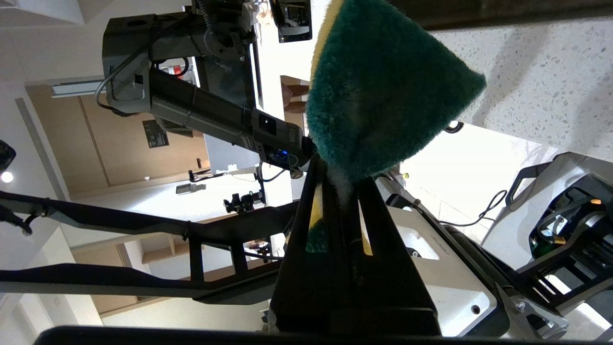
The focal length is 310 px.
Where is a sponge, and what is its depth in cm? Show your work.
Position in the image: (394, 86)
Opposite edges: (320, 155), (420, 28)
Apparent span = √((420 - 320)² + (155 - 28)²) = 162 px
Physical span ≈ 4.7 cm
Distance = focal length × physical span / apparent span = 310 × 4.7 / 162 = 9.0 cm
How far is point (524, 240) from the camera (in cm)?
96.7
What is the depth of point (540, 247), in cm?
93.6
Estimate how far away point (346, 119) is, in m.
0.09
